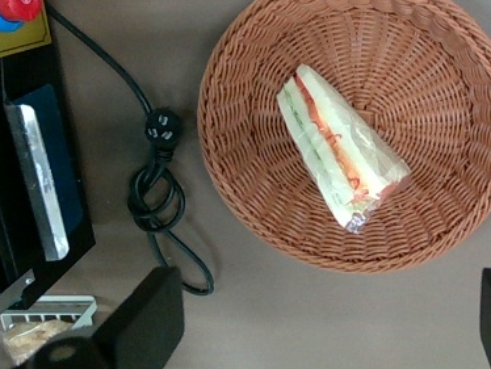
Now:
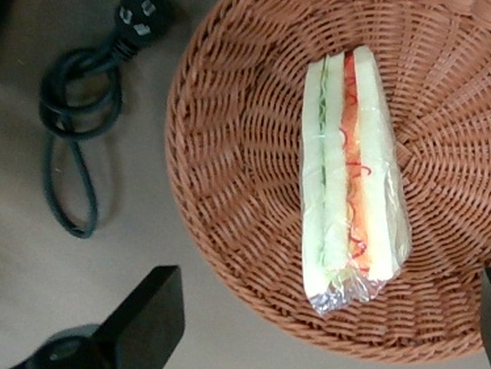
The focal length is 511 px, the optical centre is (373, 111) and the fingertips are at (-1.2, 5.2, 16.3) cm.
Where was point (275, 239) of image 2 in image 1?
[326, 220]
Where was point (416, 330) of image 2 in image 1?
[446, 223]
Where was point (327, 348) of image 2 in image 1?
[397, 267]
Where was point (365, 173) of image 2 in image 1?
[338, 138]
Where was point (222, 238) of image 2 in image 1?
[290, 235]
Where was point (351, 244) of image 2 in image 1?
[351, 183]
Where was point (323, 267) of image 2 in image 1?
[342, 204]
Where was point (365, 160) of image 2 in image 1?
[335, 131]
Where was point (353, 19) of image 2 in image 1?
[286, 51]
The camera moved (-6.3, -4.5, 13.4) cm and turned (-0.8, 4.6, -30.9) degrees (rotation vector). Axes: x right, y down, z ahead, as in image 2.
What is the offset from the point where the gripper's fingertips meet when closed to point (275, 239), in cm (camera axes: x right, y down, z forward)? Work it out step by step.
Match in image 1: (326, 220)
Lens distortion: small
With the camera's turn undone = (326, 220) rotated by (0.8, -4.6, 30.9) degrees = (238, 164)
Disparity in y = 164 − 239 = -75 px
Pixels from centre = 164 − 111 = 53 px
Depth = (focal length × move down − pixels from centre × move ahead) ÷ disparity = (511 × (-4.5) − 53 × 13.4) ÷ (-75) = (-2299.5 − 710.2) ÷ (-75) = -3009.7 ÷ (-75) = 40.1 cm
Right of the camera = (x − centre x) × depth ÷ focal length = (275 − 373) × 40.1 ÷ 511 = -7.7 cm
Down from the camera = (y − centre y) × depth ÷ focal length = (239 − 111) × 40.1 ÷ 511 = 10.0 cm
Offset = (right, down, depth) − fingertips = (-7.7, 10.0, 40.1) − (-1.2, 5.2, 16.3) = (-6.5, 4.8, 23.8) cm
Would closing now pinch that exact spot? no
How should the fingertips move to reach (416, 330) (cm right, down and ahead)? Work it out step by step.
Match in image 1: (446, 223)
Lens distortion: small
With the camera's turn undone = (446, 223) rotated by (0.8, -4.6, 30.9) degrees = (341, 226)
Disparity in y = 226 − 330 = -104 px
Pixels from centre = 226 − 111 = 115 px
Depth = (focal length × move down − pixels from centre × move ahead) ÷ disparity = (511 × (-4.5) − 115 × 13.4) ÷ (-104) = (-2299.5 − 1541) ÷ (-104) = -3840.5 ÷ (-104) = 36.9 cm
Right of the camera = (x − centre x) × depth ÷ focal length = (416 − 373) × 36.9 ÷ 511 = 3.1 cm
Down from the camera = (y − centre y) × depth ÷ focal length = (330 − 111) × 36.9 ÷ 511 = 15.8 cm
Offset = (right, down, depth) − fingertips = (3.1, 15.8, 36.9) − (-1.2, 5.2, 16.3) = (4.3, 10.6, 20.6) cm
Would closing now pinch that exact spot? no
